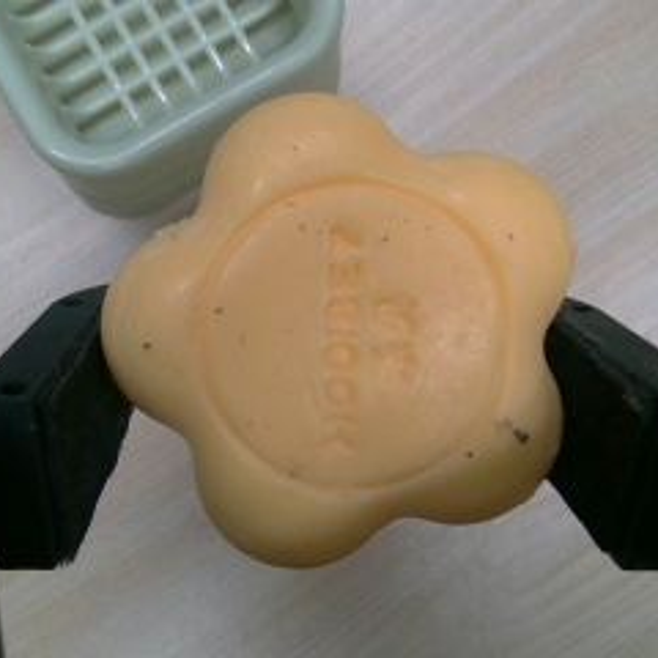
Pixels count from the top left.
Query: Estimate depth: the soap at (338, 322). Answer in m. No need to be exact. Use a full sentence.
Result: In this image, the depth of the soap at (338, 322) is roughly 0.07m.
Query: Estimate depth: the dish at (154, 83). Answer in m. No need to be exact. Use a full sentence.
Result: In this image, the depth of the dish at (154, 83) is roughly 0.16m.
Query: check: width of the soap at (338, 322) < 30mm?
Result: No
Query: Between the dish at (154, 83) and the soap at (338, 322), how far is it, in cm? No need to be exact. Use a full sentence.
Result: The distance from the soap at (338, 322) to the dish at (154, 83) is 11cm.
